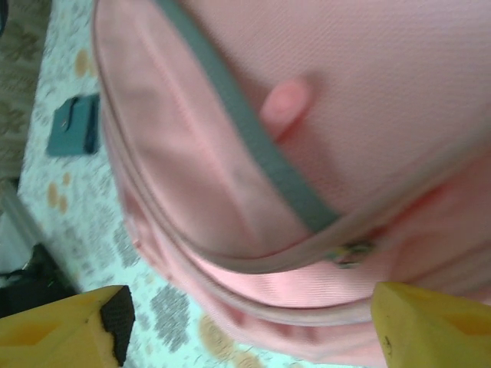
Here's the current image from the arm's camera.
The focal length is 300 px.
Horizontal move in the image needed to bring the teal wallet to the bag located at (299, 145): right.
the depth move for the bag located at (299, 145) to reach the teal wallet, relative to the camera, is farther
